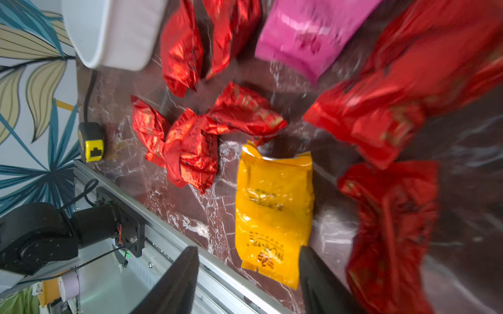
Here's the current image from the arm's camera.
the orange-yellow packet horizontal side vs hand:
right
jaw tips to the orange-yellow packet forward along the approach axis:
1.2 inches
